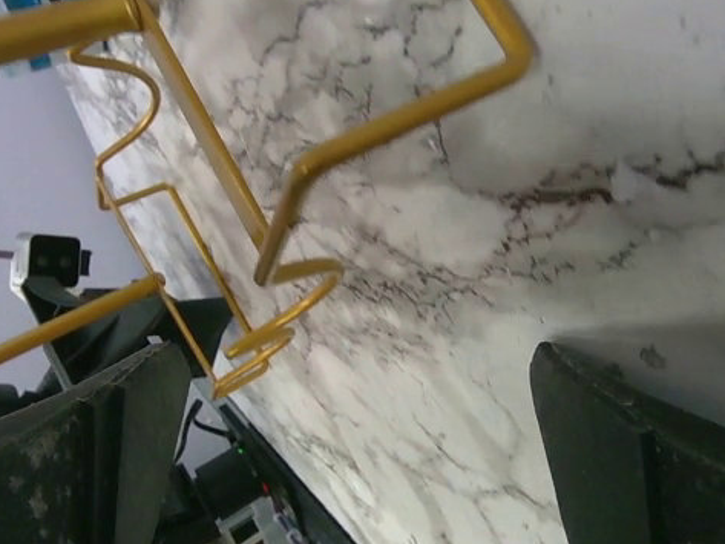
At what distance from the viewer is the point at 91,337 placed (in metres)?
0.394

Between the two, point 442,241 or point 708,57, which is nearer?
point 708,57

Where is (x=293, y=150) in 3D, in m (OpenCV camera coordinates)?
(-0.026, -0.046, 0.228)

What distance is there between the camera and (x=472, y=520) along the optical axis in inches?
9.28

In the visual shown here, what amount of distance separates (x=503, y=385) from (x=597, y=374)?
0.061m

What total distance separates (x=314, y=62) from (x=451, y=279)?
7.9 centimetres

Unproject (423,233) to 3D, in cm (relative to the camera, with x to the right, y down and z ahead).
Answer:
(1.8, -1.1, 17.4)

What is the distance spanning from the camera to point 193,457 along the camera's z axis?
78.0cm

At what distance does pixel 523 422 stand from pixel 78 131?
730 mm

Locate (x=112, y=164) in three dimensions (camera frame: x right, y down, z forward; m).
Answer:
(-0.267, -0.115, 0.648)

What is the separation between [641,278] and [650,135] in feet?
0.094

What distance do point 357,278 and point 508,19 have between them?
0.423 ft

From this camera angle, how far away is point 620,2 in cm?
9.5

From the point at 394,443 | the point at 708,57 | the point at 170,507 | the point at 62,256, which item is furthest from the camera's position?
the point at 170,507

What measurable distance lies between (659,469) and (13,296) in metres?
0.828

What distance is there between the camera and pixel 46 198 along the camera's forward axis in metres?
0.747

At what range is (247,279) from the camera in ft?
1.215

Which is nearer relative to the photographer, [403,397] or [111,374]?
[111,374]

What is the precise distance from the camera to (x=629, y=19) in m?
0.094

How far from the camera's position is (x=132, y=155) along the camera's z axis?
1.704 feet

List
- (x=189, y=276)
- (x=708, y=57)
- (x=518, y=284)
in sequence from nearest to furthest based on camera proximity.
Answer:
(x=708, y=57), (x=518, y=284), (x=189, y=276)

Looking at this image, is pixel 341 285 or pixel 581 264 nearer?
pixel 581 264

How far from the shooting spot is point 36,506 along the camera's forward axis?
8.7 cm
